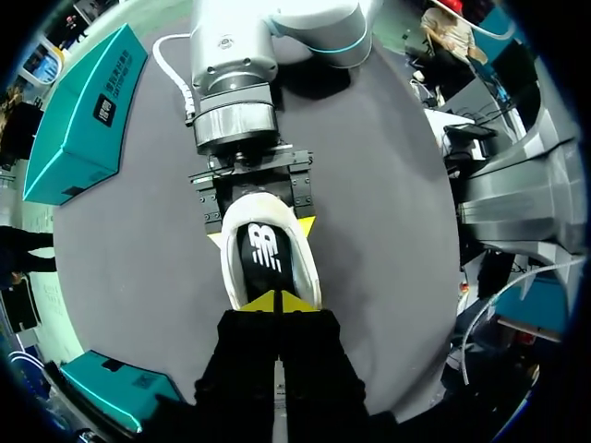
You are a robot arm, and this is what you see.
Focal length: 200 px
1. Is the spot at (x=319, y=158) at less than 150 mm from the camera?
No.
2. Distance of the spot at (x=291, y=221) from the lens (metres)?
Depth: 0.17 m.
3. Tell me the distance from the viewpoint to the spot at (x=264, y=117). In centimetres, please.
Estimated at 12 cm.
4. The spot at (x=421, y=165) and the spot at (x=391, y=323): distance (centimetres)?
Around 27 cm.
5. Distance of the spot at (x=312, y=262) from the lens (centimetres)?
The depth is 17 cm.
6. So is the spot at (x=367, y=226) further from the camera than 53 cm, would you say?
No.
